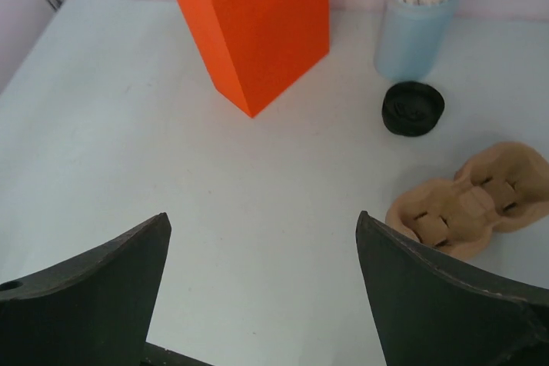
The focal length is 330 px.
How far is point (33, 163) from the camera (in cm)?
65.4
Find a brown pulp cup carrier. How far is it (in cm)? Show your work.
Location: (505, 191)
Edge pixels: (458, 171), (491, 233)
Span in the image = sqrt((491 - 458)^2 + (233 - 171)^2) = 70 px
True span ≈ 8.7 cm
Depth = focal length * true span / span in the image = 330 * 8.7 / 70 = 41.0 cm
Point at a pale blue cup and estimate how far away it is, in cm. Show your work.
Location: (414, 23)
Edge pixels: (381, 29), (439, 44)
Span in the image = sqrt((439 - 381)^2 + (44 - 29)^2) = 60 px
True span ≈ 9.4 cm
Depth = focal length * true span / span in the image = 330 * 9.4 / 60 = 51.7 cm
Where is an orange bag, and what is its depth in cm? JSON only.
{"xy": [261, 38], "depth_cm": 48.7}
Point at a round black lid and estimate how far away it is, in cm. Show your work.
Location: (414, 104)
Edge pixels: (383, 103), (441, 115)
Span in the image = sqrt((441 - 383)^2 + (115 - 103)^2) = 59 px
True span ≈ 9.0 cm
Depth = focal length * true span / span in the image = 330 * 9.0 / 59 = 50.3 cm
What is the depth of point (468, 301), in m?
0.068
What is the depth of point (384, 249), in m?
0.114
